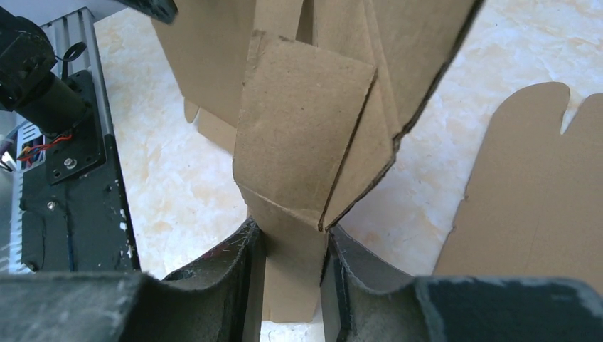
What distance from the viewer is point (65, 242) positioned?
32.1cm

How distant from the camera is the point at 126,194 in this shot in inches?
13.78

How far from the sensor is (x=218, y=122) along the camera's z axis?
322mm

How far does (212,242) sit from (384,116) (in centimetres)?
27.1

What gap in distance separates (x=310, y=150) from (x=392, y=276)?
37 millimetres

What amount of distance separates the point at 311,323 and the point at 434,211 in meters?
0.144

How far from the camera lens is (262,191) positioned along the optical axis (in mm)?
83

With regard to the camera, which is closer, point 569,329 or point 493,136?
point 569,329

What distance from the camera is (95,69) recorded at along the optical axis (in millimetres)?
476

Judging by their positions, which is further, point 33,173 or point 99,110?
point 99,110

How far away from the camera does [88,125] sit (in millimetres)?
400

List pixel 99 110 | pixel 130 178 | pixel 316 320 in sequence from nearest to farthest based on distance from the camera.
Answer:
pixel 316 320 → pixel 130 178 → pixel 99 110

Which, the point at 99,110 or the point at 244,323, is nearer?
the point at 244,323

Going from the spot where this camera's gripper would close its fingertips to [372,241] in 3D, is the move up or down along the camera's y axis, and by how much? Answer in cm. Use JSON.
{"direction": "down", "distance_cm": 4.0}

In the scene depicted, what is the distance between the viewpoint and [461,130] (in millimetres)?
312

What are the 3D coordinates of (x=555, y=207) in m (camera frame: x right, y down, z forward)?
(0.214, 0.029, 0.257)

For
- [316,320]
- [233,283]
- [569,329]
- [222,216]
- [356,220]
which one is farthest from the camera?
[222,216]

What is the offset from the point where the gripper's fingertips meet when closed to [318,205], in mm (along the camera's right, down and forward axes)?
(8, -12, -70)

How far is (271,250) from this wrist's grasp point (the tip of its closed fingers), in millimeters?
31

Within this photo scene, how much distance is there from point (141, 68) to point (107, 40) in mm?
127

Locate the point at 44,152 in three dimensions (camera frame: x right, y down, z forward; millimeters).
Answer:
(-337, -26, 398)

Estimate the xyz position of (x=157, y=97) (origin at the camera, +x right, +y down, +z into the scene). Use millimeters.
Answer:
(-199, -103, 421)

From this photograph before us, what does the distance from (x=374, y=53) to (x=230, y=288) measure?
0.191 feet

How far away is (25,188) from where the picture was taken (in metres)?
0.371

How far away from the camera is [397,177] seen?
0.981 ft

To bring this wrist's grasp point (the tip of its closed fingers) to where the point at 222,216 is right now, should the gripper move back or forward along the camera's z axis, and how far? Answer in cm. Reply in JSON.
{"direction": "forward", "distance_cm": 16.3}

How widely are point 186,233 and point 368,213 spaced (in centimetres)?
18.1
